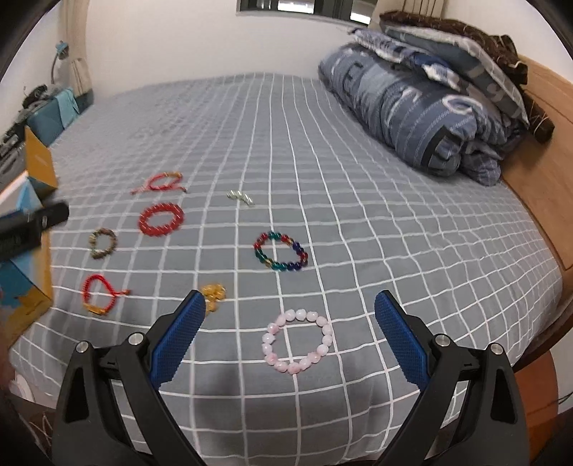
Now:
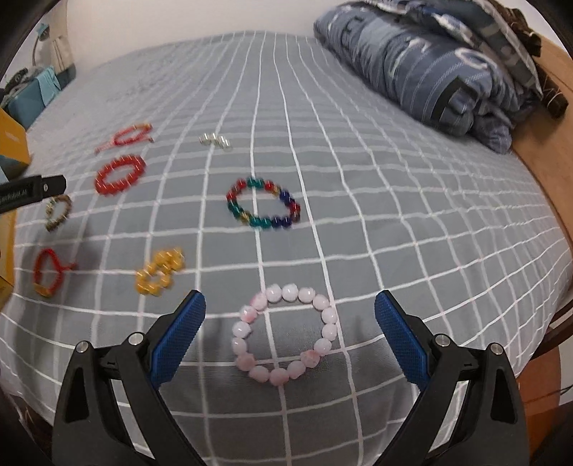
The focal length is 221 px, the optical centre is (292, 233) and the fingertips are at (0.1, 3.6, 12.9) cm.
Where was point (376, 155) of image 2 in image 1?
[368, 209]
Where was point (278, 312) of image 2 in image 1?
[293, 328]
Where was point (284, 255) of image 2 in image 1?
[296, 290]
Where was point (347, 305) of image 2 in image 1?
[339, 324]
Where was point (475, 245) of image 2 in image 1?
[447, 277]
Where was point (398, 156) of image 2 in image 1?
[386, 207]
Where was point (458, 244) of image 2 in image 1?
[430, 278]
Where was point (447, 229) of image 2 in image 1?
[421, 267]
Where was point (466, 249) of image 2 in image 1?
[437, 281]
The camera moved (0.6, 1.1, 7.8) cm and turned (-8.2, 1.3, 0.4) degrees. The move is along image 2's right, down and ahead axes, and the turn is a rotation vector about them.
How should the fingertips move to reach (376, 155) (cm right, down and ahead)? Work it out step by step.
In image 1: (368, 209)
Lens distortion: too large to triangulate
Estimated depth ~ 25.8 cm
Right of the camera ~ 10.8 cm
Down from the camera ~ -10.0 cm
Offset = (right, down, depth) - fingertips = (10.8, -10.0, 25.8) - (0.1, 3.6, 12.9) = (10.7, -13.6, 12.9) cm
Between the fingers? no
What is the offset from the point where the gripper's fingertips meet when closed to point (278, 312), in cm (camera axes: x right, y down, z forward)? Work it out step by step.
In image 1: (293, 328)
Lens distortion: too large to triangulate
Estimated depth ~ 14.5 cm
Right of the camera ~ -1.0 cm
Down from the camera ~ 5.4 cm
Offset = (right, down, depth) - fingertips = (-1.0, 5.4, 14.5) - (0.1, 3.6, 12.9) = (-1.1, 1.8, 1.6) cm
Between the fingers? no
